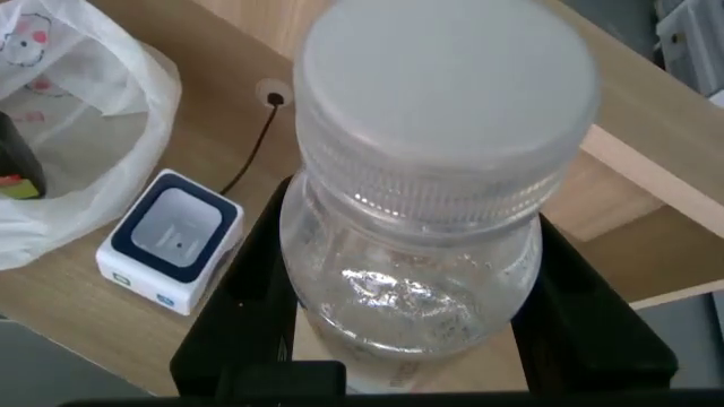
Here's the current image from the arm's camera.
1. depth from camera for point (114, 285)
Along the camera's viewing axis, point (114, 285) is 14.7 in out.
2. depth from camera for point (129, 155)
Along the camera's viewing axis, point (129, 155) is 14.4 in out.
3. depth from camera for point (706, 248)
Along the camera's viewing axis, point (706, 248) is 16.6 in out.
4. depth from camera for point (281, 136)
Along the camera's viewing axis, point (281, 136) is 21.2 in out.
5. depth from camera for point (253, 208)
Along the camera's viewing axis, point (253, 208) is 18.3 in out.
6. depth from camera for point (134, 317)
Along the camera's viewing axis, point (134, 317) is 14.5 in out.
